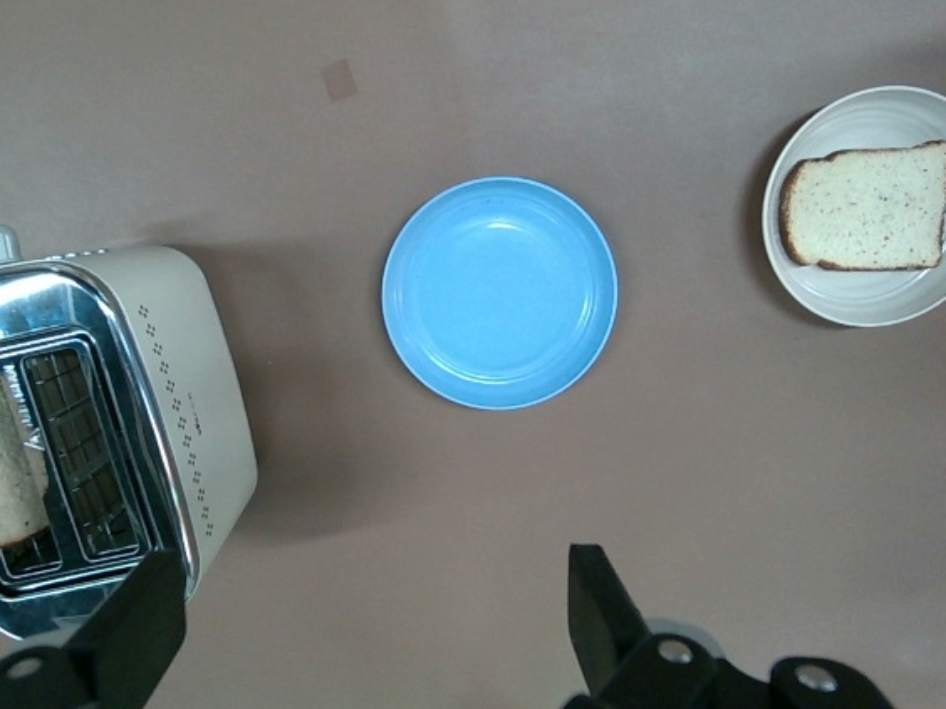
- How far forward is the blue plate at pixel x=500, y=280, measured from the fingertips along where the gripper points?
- 40.5 cm
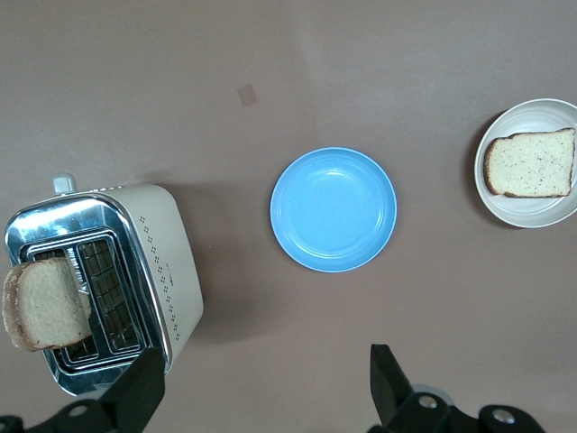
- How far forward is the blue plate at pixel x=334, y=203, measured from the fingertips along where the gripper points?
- 40.5 cm
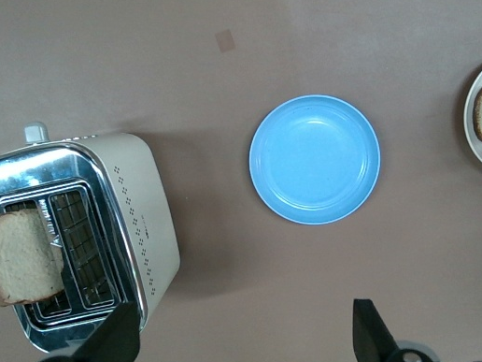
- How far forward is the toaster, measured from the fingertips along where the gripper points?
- 23.5 cm
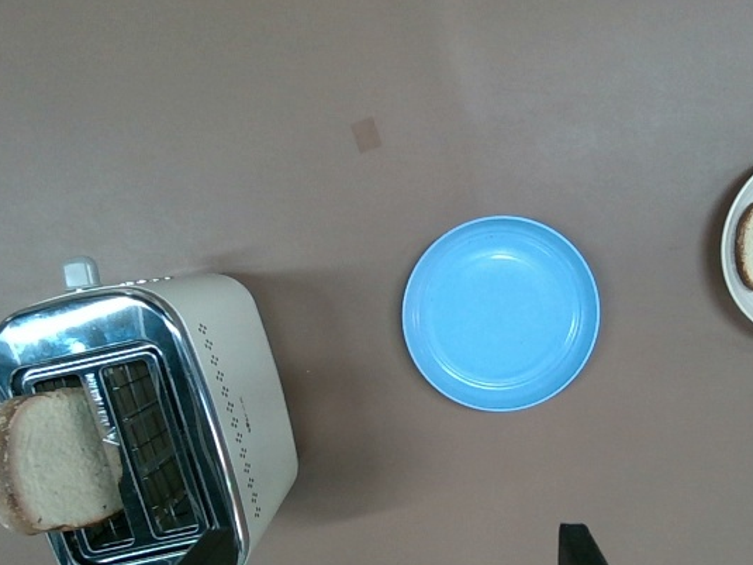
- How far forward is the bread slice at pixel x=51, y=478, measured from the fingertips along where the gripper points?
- 21.1 cm
